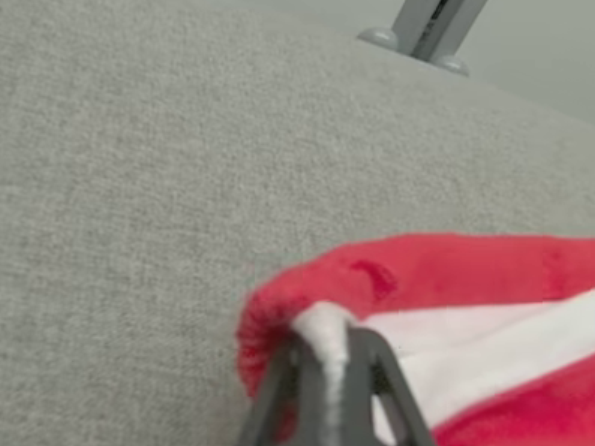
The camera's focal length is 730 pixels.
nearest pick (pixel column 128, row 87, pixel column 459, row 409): pixel column 459, row 409
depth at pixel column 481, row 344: 13.9 centimeters
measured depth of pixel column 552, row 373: 14.4 centimeters
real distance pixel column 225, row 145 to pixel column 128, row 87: 3.1 centimeters
